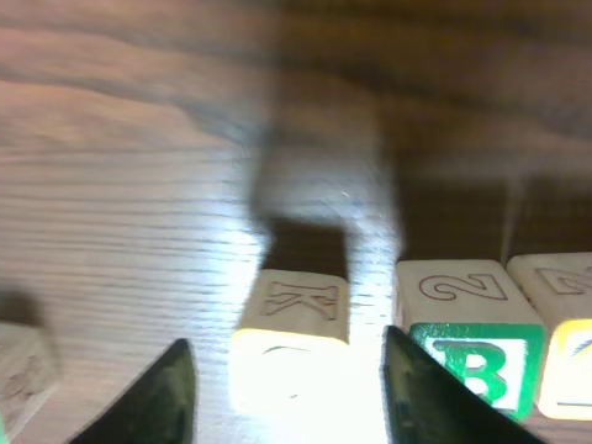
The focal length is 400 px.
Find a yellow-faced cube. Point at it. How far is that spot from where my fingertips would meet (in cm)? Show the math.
Where the fingertips would meet: at (276, 367), depth ≈ 9.5 cm
Yellow-faced cube: at (287, 345), depth ≈ 10.0 cm
Ahead = object depth - fingertip depth = 10.0 - 9.5 = 0.5 cm
Right of the fingertips ≈ 0.3 cm
Down from the fingertips ≈ -0.3 cm
Straight-line distance = √(ahead² + right² + down²) = √(0.5² + 0.3² + (-0.3)²) = 0.7 cm
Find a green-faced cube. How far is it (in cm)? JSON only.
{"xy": [469, 316], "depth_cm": 9.3}
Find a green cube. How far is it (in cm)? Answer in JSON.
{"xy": [491, 353], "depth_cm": 9.2}
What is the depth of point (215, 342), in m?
0.14
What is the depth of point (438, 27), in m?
0.10
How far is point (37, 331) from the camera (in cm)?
15.4
